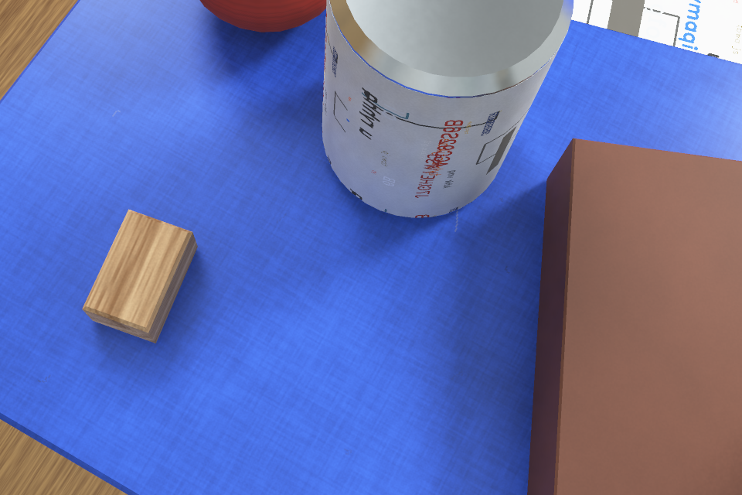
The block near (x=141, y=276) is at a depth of 34 centimetres.
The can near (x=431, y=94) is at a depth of 27 centimetres.
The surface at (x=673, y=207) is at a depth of 33 centimetres.
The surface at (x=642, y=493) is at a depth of 30 centimetres.
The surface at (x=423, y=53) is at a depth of 27 centimetres.
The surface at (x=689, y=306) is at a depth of 32 centimetres.
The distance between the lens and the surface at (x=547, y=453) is 32 centimetres.
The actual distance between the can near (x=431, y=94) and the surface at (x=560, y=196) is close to 10 centimetres.
